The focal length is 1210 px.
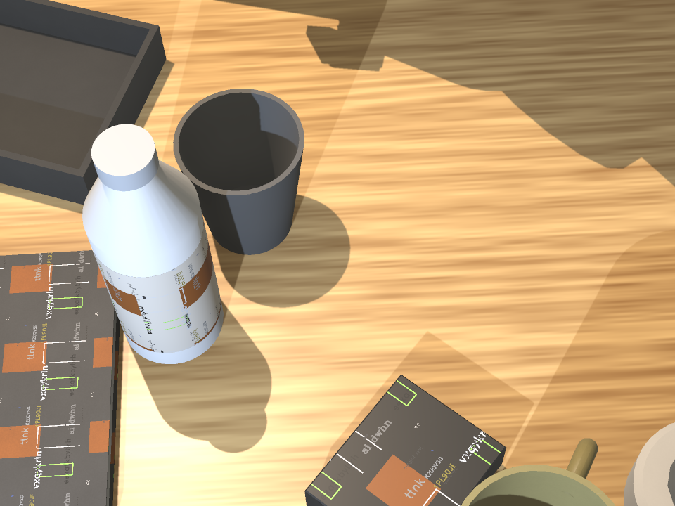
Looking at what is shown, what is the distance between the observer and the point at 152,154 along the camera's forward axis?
0.567 metres

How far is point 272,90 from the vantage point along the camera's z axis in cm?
80.4

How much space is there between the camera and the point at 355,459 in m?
0.643

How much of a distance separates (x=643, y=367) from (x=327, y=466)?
0.642 ft

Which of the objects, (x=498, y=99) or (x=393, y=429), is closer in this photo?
(x=393, y=429)

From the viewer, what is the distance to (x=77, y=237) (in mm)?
748

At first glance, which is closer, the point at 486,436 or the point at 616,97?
the point at 486,436

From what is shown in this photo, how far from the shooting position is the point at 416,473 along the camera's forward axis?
0.639m

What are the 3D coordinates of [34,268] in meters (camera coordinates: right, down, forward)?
(-0.180, 0.009, 0.716)

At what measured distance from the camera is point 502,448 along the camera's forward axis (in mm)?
645

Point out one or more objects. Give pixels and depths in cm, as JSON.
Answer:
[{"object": "bottle", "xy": [152, 248], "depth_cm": 59.7}]

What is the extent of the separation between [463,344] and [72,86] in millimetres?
316

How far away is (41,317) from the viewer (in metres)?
0.699

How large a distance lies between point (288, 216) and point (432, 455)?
172mm

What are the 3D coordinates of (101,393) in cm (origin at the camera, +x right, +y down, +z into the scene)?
(-13.2, 7.8, 67.4)

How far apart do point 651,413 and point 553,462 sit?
6.5 centimetres

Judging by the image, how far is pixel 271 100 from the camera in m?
0.696

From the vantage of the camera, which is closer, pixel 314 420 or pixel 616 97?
pixel 314 420
